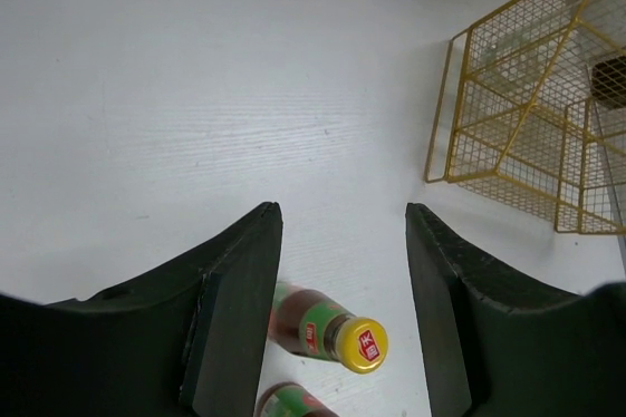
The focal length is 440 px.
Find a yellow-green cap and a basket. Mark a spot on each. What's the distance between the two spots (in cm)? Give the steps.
Yellow-green cap: at (363, 342), depth ≈ 26.9 cm
Basket: at (586, 90), depth ≈ 72.2 cm
Offset across the image ≈ 44.1 cm
Depth offset = 72.2 − 26.9 = 45.3 cm
Distance = √(offset across the image² + depth offset²) = √(44.1² + 45.3²) = 63.2 cm
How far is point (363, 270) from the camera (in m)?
0.486
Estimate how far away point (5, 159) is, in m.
0.345
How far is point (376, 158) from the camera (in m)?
0.516
